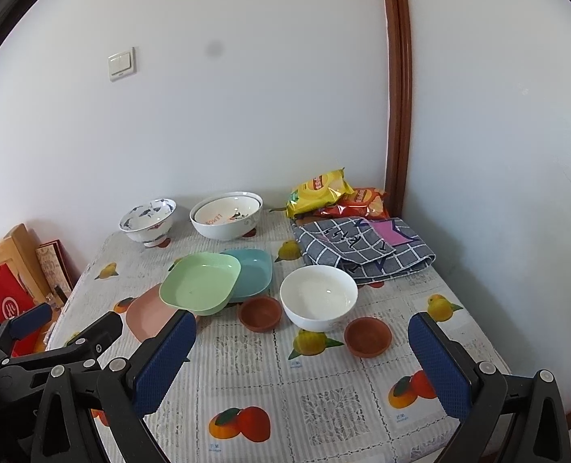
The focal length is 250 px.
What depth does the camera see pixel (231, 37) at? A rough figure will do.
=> 0.51 m
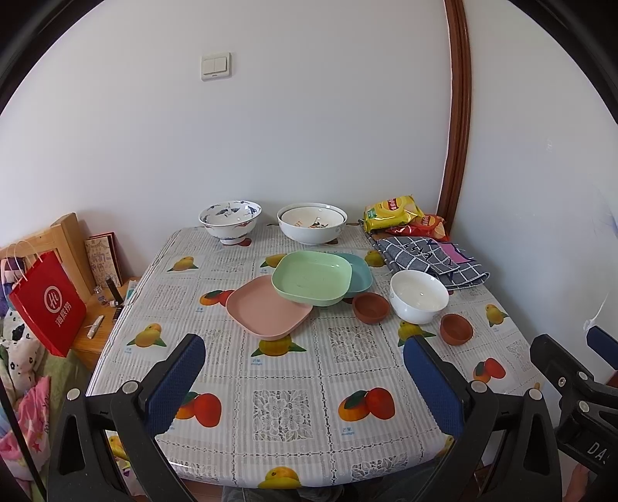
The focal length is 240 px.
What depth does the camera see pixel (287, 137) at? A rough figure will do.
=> 0.63 m
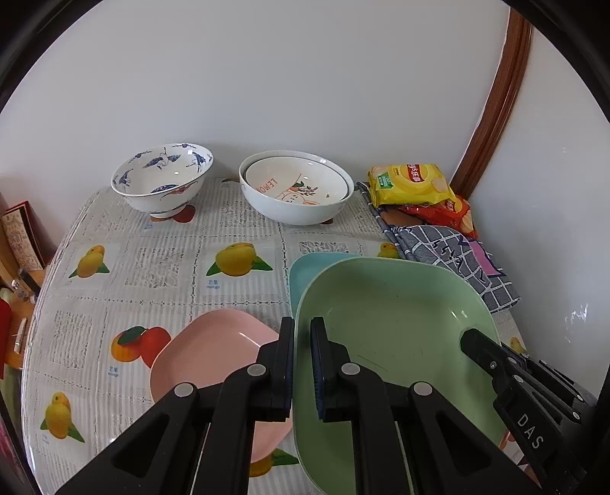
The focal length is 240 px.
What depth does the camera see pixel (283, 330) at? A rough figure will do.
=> 0.10 m
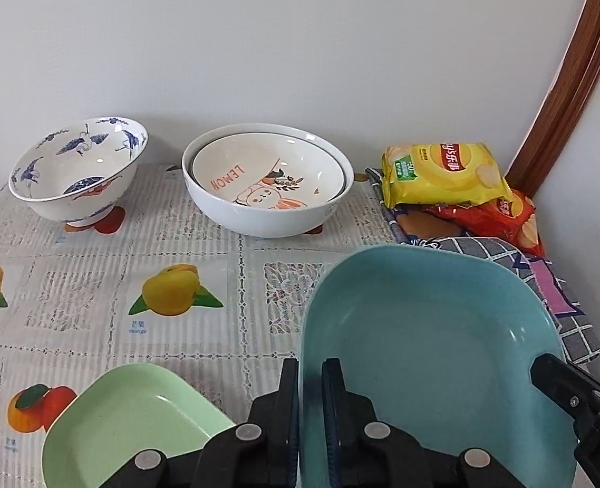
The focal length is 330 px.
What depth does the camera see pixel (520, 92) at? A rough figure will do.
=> 0.45 m
